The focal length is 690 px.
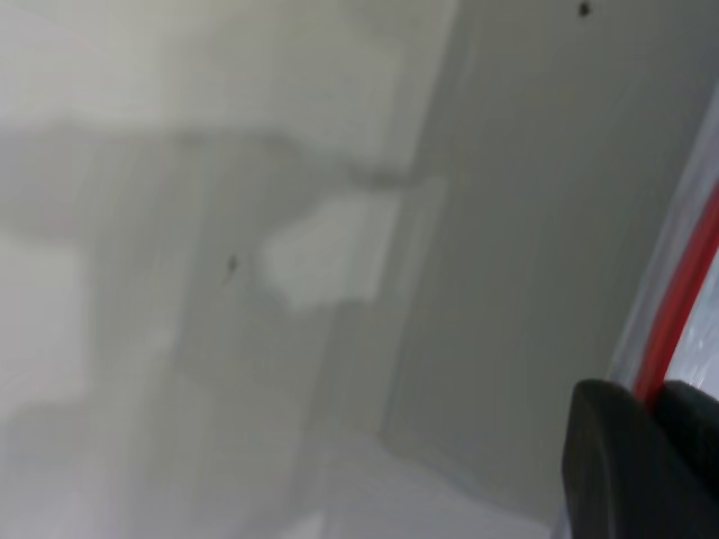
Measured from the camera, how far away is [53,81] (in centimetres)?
18.8

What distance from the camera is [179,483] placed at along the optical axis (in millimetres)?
206

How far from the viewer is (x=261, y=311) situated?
0.209 metres

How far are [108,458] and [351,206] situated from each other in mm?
103

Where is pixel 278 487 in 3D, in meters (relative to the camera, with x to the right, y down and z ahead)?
(-0.028, 0.065, 0.215)

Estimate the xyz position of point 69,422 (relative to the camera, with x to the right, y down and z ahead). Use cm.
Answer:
(-8.4, 4.1, 19.6)

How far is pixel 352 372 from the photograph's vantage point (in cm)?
21.8

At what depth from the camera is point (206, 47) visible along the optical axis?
200mm

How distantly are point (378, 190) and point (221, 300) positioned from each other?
0.059 m

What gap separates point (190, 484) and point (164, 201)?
84mm

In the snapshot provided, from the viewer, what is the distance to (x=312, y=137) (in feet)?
0.689

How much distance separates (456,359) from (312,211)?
6.9 cm

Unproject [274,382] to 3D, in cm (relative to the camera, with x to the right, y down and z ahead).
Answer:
(-2.8, 3.2, 21.1)

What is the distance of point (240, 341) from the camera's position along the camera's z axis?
0.208m

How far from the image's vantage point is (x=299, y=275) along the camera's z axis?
211 millimetres

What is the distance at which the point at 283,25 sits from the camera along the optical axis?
8.09 inches

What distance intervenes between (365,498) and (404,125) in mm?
120

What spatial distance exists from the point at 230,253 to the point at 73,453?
0.072 metres
